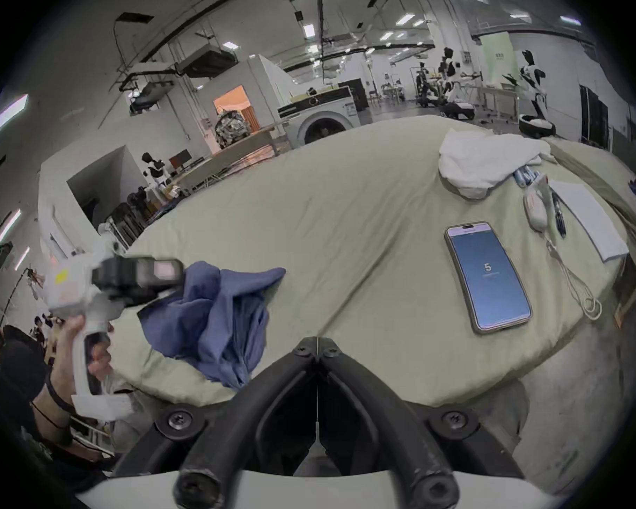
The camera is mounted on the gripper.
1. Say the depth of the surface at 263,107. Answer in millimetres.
4876 millimetres
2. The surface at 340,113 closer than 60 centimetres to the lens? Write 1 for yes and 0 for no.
0
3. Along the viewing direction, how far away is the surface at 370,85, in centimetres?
530.8 centimetres
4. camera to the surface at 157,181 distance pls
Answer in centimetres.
291.3 centimetres
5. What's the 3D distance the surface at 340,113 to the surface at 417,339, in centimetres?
159.7 centimetres
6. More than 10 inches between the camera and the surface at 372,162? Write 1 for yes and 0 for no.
1
